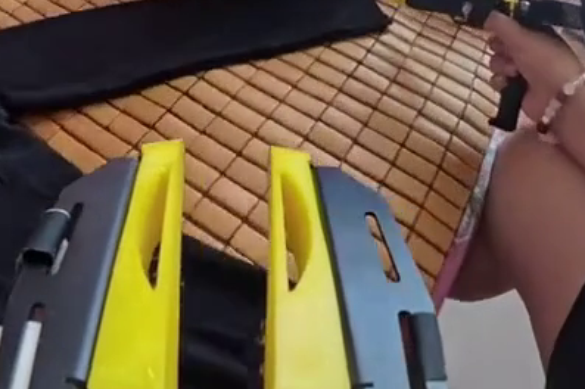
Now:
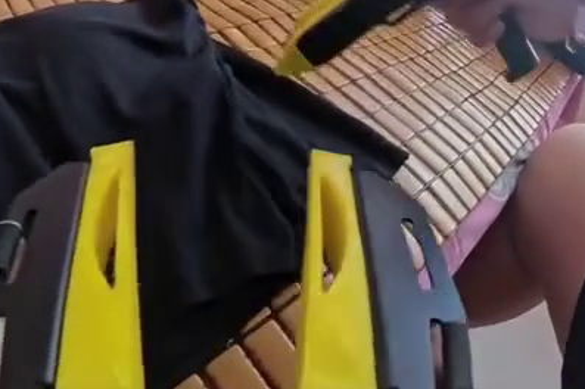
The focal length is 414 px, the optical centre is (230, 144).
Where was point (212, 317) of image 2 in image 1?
out of view
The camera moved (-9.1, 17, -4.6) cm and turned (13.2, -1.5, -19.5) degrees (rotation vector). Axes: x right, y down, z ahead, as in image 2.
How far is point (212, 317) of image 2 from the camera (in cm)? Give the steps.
Match in image 1: out of view, so can't triangulate
Depth by eye ≈ 19.4 cm
